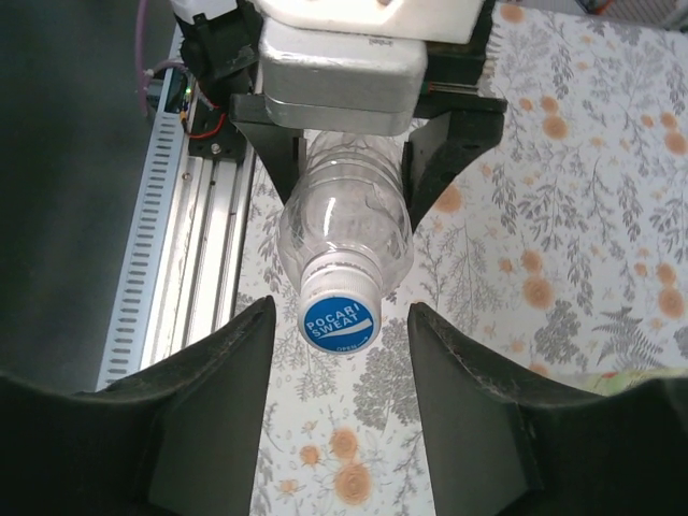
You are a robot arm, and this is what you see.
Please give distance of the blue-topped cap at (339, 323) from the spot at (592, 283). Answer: 53.4 centimetres
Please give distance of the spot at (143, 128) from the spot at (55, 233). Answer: 16.8 centimetres
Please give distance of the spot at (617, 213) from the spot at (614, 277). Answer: 9.9 centimetres
